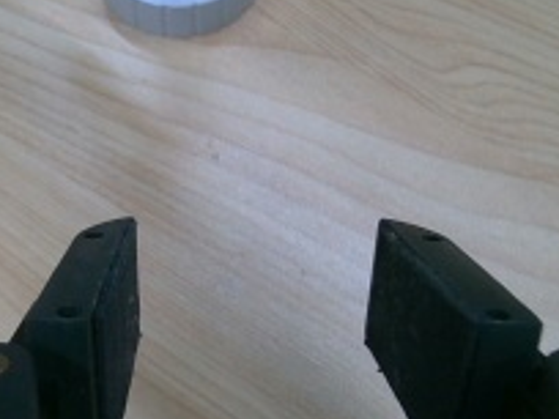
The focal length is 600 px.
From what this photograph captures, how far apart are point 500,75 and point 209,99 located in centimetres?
10.0

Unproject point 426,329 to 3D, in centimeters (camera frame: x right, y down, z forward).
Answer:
(2.0, 1.7, 8.3)

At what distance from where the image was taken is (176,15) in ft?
0.640

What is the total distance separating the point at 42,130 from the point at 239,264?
0.253ft

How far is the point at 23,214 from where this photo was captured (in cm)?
17.4

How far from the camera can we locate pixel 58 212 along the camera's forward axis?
6.95 inches

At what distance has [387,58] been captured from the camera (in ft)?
0.698

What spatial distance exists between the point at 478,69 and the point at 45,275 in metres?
0.159

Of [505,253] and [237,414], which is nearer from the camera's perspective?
[237,414]

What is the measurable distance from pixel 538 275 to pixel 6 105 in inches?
6.91

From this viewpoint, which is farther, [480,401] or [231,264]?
[231,264]

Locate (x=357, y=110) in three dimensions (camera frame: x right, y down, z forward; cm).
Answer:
(2.5, -3.2, 20.4)

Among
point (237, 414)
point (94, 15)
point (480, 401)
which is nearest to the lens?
point (480, 401)

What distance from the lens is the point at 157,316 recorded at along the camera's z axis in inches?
6.66

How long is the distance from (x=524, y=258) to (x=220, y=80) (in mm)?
111

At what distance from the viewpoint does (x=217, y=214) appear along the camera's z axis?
183 millimetres

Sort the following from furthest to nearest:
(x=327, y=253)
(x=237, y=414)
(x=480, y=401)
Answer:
(x=327, y=253) > (x=237, y=414) > (x=480, y=401)

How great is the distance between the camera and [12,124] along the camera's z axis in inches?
7.29

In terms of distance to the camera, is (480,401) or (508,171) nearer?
(480,401)

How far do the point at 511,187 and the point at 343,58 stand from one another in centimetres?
6.9

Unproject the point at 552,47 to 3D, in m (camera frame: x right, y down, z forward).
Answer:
(0.094, -0.056, 0.223)

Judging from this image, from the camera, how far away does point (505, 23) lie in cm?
22.5

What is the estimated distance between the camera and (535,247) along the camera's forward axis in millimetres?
194
